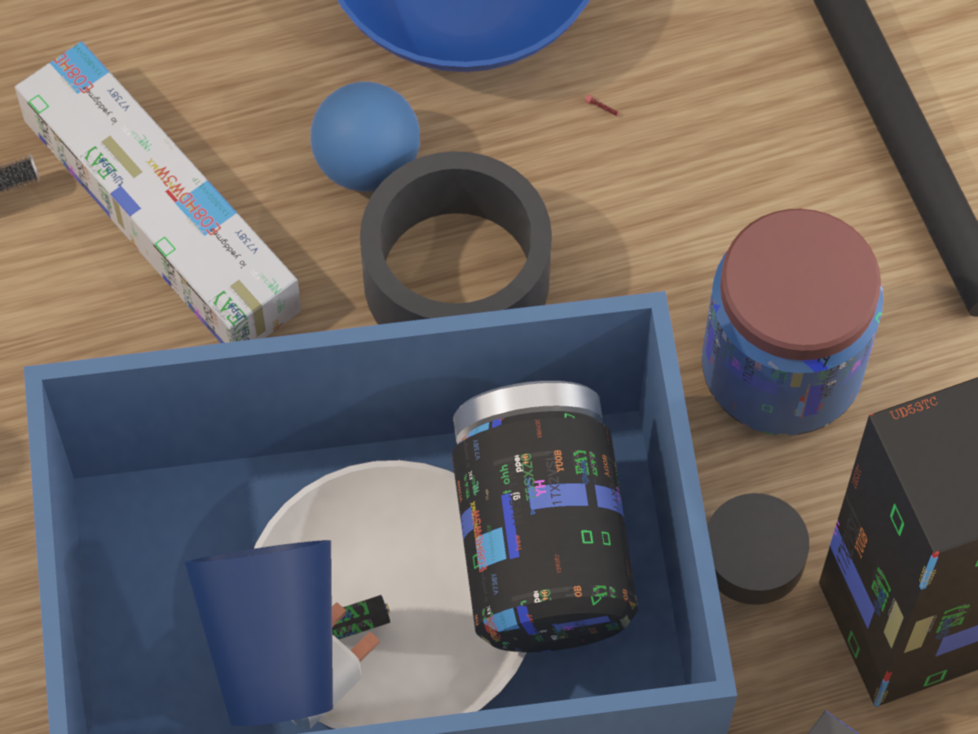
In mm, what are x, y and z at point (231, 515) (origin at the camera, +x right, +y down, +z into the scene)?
(-127, 73, 1425)

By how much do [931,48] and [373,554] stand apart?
415 mm

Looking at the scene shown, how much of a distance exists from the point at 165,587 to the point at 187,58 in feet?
0.993

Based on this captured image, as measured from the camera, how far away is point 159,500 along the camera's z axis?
1.429m

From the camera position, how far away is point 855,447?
1445 mm

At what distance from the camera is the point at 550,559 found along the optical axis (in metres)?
1.302

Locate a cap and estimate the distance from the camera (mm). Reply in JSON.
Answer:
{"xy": [757, 548], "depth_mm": 1400}

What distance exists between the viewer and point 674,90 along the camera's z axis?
5.028 feet

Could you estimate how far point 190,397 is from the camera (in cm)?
136.6

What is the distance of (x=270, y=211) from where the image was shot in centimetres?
150.1

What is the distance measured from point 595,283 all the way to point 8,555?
32.8cm

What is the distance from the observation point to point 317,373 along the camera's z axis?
4.462ft

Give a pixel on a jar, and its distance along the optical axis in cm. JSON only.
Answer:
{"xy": [791, 321], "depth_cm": 136.3}

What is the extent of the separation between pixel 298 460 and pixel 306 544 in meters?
0.120

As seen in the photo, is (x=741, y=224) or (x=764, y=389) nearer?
(x=764, y=389)

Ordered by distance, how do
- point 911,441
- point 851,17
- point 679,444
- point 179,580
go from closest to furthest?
point 911,441
point 679,444
point 179,580
point 851,17

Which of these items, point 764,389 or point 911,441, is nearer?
point 911,441

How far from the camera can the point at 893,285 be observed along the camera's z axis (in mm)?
1484

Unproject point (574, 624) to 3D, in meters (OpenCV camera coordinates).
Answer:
(0.039, 0.118, 1.318)
